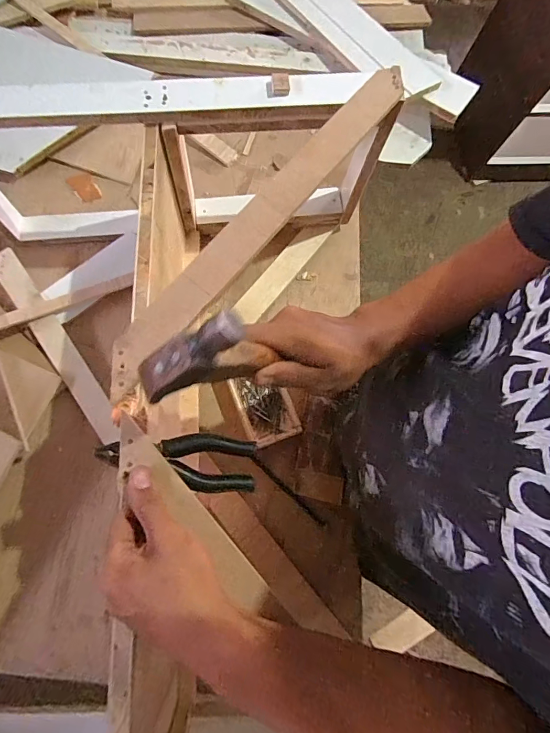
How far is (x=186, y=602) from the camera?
27.6cm

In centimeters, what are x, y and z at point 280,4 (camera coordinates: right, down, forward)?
(1.1, -75.1, 75.9)

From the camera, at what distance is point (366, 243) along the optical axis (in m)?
1.454

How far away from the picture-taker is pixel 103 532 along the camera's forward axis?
59.1cm

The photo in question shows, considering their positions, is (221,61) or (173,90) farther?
(221,61)

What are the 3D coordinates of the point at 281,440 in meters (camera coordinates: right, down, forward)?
(0.007, 0.104, 0.627)

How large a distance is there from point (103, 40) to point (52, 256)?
486mm

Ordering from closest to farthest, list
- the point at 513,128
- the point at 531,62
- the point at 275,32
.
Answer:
the point at 275,32, the point at 531,62, the point at 513,128

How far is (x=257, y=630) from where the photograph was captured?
0.284m

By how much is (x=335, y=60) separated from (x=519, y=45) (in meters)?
0.814

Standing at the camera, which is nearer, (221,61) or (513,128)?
(221,61)

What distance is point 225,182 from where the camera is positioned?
2.430 feet

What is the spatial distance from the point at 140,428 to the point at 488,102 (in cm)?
161.0

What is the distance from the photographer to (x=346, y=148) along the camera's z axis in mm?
420

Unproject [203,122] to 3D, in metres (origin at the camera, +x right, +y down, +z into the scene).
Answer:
(-0.086, -0.295, 0.449)

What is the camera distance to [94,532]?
0.589 m

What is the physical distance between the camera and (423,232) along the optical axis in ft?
5.020

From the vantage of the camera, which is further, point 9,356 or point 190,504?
point 9,356

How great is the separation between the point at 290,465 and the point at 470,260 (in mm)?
378

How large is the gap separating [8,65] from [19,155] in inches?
10.16

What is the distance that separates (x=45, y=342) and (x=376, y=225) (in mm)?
1224

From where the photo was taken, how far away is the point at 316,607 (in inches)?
23.42

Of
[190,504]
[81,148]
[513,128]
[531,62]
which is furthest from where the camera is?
[513,128]
